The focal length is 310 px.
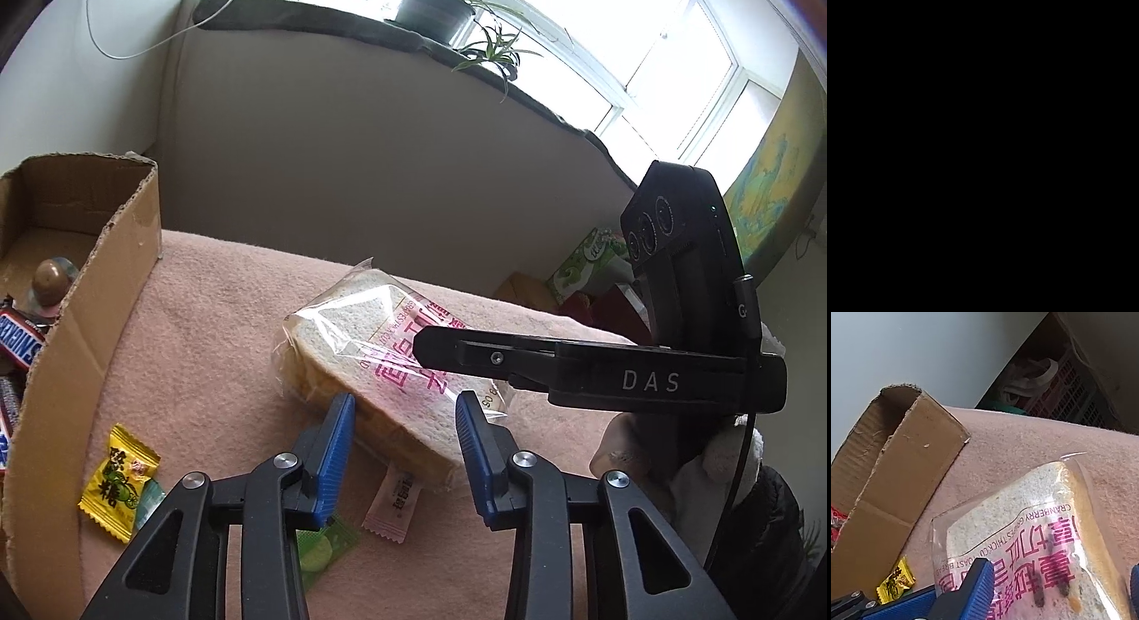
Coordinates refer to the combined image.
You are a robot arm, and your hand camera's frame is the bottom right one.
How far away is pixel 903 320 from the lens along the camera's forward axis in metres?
0.481

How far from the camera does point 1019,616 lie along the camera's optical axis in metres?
0.107

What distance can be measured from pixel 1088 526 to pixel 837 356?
0.470 m

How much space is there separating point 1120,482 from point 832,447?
448 mm

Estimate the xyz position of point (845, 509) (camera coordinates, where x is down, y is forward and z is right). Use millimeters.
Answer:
(53, 386, -190)

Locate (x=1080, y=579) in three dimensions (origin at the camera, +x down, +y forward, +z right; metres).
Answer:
(0.040, 0.100, 0.033)

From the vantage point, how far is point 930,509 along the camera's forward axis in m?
0.272

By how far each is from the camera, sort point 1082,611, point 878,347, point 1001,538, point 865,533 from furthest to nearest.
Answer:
1. point 878,347
2. point 865,533
3. point 1001,538
4. point 1082,611

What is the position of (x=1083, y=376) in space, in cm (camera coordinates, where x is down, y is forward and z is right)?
(-25.2, 80.3, 26.4)

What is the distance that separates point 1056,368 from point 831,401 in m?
0.511

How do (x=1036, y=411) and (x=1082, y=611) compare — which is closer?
(x=1082, y=611)

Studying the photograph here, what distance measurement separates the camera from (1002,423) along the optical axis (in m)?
0.269

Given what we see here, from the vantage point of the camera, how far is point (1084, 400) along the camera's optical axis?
0.833 meters

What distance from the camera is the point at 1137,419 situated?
85.9cm

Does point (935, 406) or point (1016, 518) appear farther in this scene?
point (935, 406)

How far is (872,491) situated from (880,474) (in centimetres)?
1.5

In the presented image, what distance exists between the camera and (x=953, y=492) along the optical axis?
0.855ft

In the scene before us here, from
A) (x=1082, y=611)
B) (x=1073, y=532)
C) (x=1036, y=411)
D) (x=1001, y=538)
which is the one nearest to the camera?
(x=1082, y=611)

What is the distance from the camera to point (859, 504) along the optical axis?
0.234 m

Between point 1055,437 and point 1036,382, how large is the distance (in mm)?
549

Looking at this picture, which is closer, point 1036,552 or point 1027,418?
point 1036,552

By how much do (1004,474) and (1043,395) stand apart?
1.835 ft

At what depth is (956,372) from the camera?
56.8 centimetres
